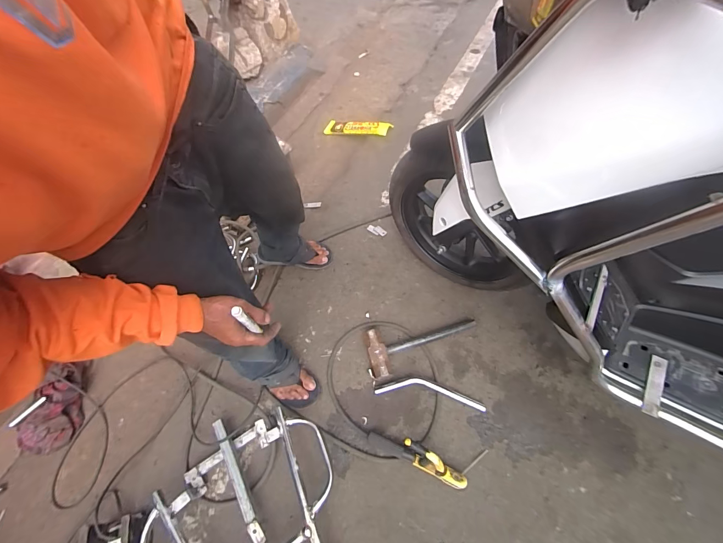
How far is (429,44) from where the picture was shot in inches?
75.71

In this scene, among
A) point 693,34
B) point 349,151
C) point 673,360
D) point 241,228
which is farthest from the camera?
point 349,151

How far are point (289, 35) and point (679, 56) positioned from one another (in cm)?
185.9

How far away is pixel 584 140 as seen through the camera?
359 mm

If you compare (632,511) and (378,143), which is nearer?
(632,511)

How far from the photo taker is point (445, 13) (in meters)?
2.064

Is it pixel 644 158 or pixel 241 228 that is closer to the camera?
pixel 644 158

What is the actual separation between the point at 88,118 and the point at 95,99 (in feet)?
0.040

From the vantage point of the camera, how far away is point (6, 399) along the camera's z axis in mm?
358

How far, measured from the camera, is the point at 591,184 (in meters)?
0.378

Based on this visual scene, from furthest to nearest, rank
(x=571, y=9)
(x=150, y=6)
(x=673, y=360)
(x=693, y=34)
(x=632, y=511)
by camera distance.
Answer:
(x=632, y=511)
(x=673, y=360)
(x=150, y=6)
(x=571, y=9)
(x=693, y=34)

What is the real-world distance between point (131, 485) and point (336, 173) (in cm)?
122.9

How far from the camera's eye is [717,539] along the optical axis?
71.1 cm

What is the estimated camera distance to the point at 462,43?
1.805 metres

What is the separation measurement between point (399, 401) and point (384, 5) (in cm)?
254.6

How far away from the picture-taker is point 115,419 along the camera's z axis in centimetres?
100.6

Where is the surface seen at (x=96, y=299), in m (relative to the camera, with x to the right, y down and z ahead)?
(-0.326, 0.035, 0.409)

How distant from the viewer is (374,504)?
80.5cm

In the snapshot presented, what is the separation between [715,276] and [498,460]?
1.955 ft

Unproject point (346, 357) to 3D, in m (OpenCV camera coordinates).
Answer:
(-0.043, 0.255, 0.987)

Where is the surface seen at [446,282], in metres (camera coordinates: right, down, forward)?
(0.280, 0.035, 1.095)

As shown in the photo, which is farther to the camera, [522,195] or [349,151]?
[349,151]

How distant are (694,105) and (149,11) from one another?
1.757 feet
